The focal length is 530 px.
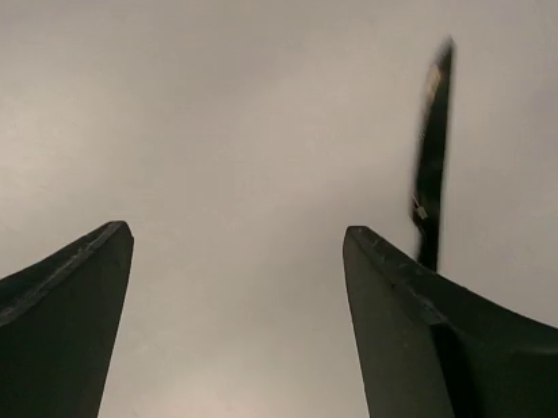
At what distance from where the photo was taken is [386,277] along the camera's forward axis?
10.5 cm

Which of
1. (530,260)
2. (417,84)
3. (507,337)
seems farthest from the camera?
(530,260)

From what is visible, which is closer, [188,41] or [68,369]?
[68,369]

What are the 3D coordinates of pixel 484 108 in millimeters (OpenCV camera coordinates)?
(135, -66, 349)

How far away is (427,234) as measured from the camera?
0.347 m

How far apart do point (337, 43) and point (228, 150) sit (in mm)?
97

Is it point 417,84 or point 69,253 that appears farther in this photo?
point 417,84

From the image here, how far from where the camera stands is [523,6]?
1.146 ft

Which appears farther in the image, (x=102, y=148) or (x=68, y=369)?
(x=102, y=148)

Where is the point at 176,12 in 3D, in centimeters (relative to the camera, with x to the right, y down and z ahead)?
(-6.2, -11.8, 31.0)

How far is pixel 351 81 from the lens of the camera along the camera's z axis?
33.2 cm

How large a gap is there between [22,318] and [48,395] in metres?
0.020

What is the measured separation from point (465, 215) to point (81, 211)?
241 mm

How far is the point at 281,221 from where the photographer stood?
0.329 metres

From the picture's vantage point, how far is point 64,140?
30.3cm

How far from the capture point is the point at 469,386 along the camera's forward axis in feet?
0.218

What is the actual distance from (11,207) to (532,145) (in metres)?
0.332

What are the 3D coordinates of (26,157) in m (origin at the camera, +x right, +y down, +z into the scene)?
(-0.147, -0.030, 0.300)

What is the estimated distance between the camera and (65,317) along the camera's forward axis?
0.337 ft

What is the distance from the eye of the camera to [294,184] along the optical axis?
32.9 centimetres

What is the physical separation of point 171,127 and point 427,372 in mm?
258

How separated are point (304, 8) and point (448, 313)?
27.6cm

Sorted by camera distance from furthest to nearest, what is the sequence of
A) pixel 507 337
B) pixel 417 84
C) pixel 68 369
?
pixel 417 84, pixel 68 369, pixel 507 337
